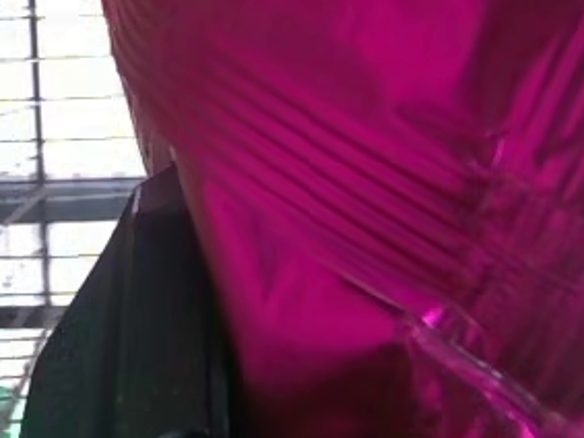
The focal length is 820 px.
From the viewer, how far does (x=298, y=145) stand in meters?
0.064

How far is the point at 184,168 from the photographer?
2.66 inches

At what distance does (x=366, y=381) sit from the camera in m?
0.066

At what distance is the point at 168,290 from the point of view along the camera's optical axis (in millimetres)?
69

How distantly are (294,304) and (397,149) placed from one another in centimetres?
1.4

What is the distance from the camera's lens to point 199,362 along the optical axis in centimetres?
6.5

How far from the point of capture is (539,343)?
0.067 meters

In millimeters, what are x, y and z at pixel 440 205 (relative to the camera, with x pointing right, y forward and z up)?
(11, 64, 1)

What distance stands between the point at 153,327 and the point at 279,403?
1.2cm

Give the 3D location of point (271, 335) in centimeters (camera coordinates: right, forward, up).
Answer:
(-0.2, 6.6, -0.9)

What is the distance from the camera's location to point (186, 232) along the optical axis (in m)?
0.074

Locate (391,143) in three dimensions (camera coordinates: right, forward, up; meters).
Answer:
(0.007, 0.063, 0.006)

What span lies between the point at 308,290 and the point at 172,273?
1.3cm

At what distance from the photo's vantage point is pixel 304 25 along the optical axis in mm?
64

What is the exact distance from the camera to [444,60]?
6.3 centimetres
